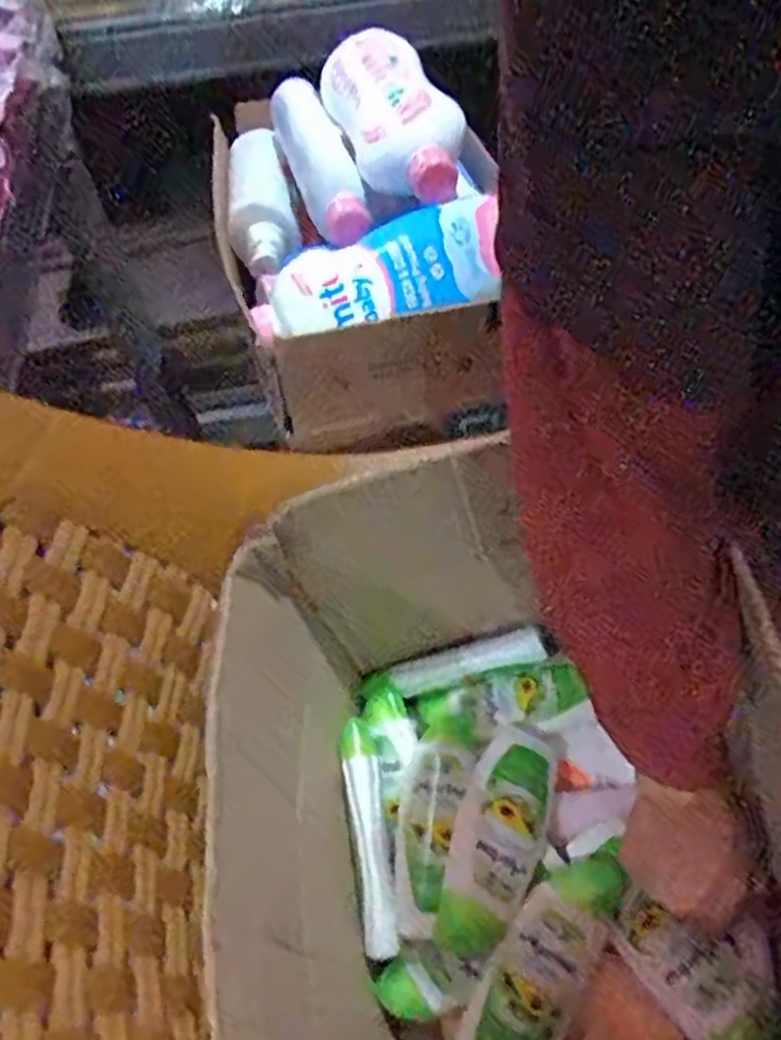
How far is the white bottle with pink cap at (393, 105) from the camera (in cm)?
62.6
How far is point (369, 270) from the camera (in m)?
0.564
